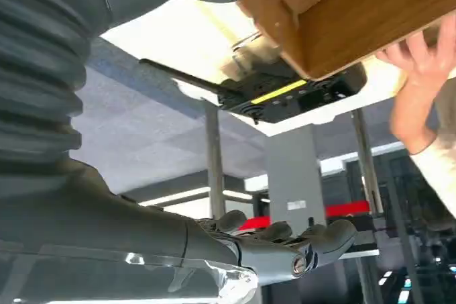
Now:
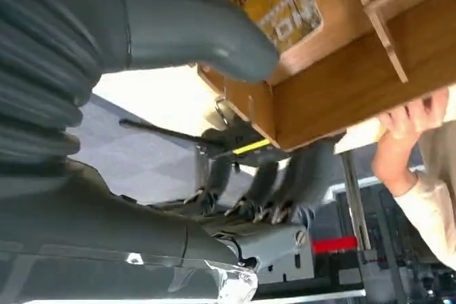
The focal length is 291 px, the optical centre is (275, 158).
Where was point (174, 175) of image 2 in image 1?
[184, 147]
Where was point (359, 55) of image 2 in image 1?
out of view
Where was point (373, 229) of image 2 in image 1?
[383, 198]
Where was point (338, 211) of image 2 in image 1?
[348, 179]
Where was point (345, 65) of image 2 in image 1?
out of view
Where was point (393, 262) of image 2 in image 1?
[403, 230]
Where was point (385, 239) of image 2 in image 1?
[395, 207]
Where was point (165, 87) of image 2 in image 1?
[181, 33]
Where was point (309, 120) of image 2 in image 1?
[340, 45]
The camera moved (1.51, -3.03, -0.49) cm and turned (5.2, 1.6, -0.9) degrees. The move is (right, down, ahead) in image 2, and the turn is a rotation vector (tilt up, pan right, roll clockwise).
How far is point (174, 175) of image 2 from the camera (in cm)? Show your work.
In image 1: (184, 147)
Lens distortion: small
Without the rotation = (184, 147) rotated by (-5.2, -1.6, 0.9) degrees = (175, 172)
Shift in y = 172 − 175 = -3 px, too small to triangulate
Depth by eye ≈ 259.0 cm
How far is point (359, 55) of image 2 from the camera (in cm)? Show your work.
In image 1: out of view, so can't triangulate
Depth by eye ≈ 19.5 cm
